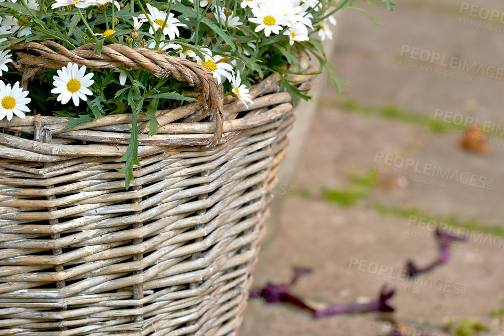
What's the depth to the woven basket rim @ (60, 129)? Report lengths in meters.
0.853 m
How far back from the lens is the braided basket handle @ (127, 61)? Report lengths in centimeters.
83.7 cm
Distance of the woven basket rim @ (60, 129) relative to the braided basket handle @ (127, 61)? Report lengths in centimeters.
6.5 cm
